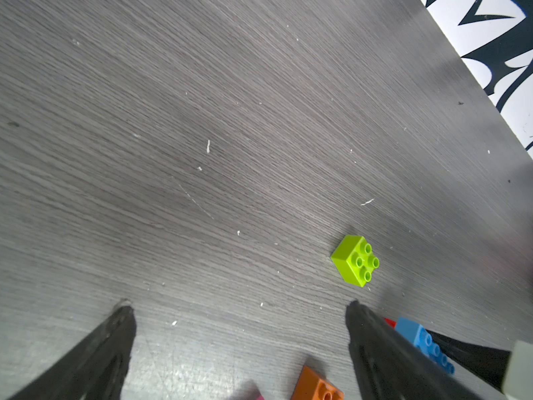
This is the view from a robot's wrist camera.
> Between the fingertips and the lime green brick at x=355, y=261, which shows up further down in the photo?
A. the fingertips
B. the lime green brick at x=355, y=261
A.
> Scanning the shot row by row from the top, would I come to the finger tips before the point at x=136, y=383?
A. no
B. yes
B.
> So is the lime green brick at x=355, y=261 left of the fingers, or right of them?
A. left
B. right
B.
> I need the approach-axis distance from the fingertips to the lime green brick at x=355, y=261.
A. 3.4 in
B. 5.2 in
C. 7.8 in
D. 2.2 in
A.
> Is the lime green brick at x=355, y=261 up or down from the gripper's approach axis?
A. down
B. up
A.
